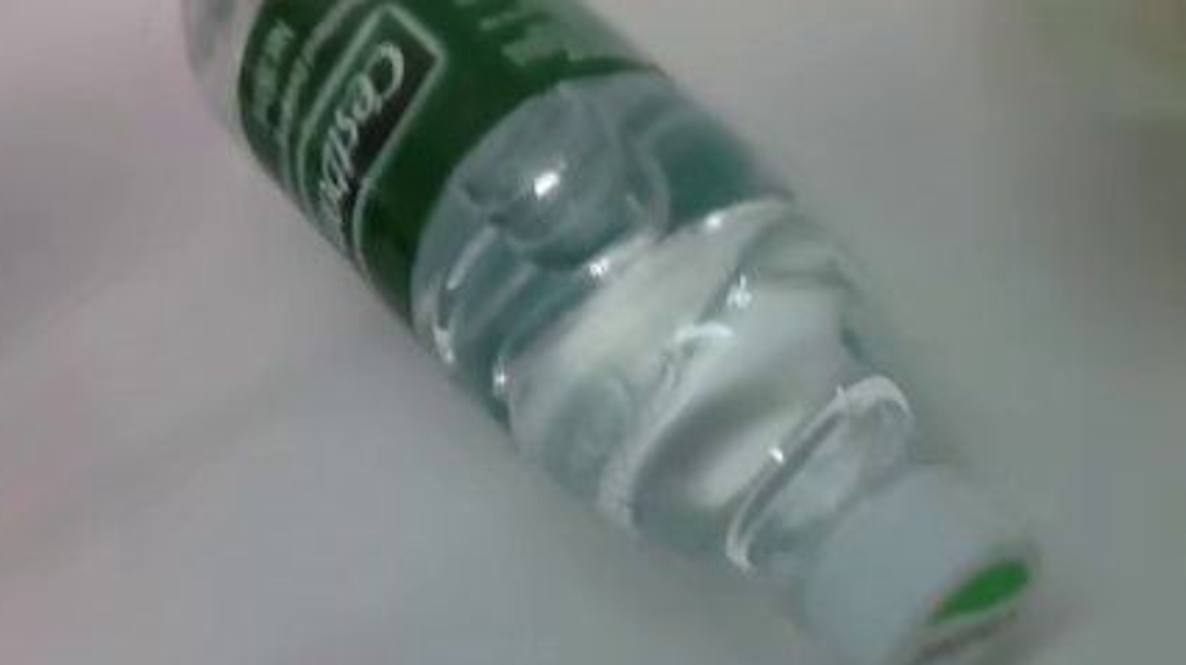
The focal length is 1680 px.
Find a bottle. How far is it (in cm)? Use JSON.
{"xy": [588, 246], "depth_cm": 25.3}
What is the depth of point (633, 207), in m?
0.253
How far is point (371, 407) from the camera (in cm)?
31.3
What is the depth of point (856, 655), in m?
0.265
